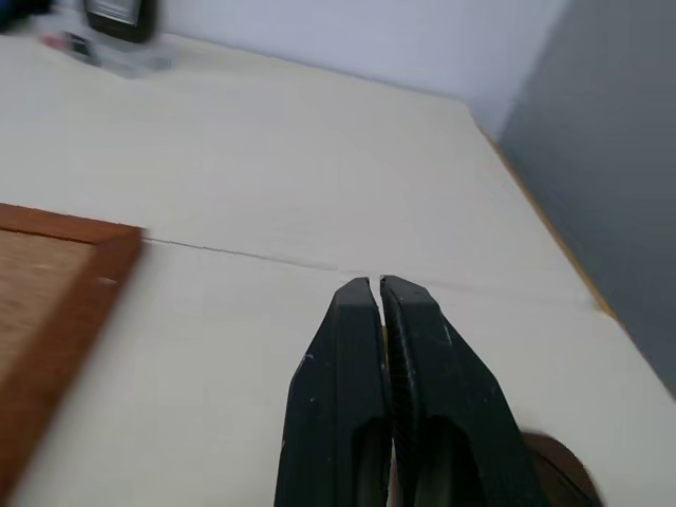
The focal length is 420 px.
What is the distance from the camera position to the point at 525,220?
419mm

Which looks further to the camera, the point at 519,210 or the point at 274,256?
the point at 519,210

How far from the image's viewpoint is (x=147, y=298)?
0.719ft

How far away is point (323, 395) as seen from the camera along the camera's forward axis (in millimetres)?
62

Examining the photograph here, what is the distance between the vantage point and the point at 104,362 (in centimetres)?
18.6

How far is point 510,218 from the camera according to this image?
1.359 ft

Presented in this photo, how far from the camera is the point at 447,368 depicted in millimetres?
65

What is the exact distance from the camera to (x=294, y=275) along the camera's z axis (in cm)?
26.4

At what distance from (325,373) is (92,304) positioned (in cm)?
17.6

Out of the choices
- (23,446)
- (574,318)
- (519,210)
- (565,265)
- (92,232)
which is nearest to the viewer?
(23,446)

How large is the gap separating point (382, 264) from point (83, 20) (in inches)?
15.32

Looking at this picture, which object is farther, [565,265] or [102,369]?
[565,265]

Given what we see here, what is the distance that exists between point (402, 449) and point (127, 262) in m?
0.21

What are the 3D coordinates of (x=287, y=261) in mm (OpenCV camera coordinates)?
(-31, 5, 272)

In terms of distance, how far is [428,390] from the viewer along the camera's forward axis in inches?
2.43

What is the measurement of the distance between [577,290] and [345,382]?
0.33m

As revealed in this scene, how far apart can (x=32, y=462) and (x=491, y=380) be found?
168 mm

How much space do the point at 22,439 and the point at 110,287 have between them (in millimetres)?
79

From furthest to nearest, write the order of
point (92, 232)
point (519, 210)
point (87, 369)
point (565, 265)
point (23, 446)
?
point (519, 210) → point (565, 265) → point (92, 232) → point (87, 369) → point (23, 446)

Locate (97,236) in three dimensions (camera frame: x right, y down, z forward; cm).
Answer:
(-13.3, -1.0, 23.1)

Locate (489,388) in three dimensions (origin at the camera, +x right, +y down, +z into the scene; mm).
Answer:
(24, 21, 64)

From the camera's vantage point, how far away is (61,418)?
0.16 metres

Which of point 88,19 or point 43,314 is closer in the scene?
point 43,314
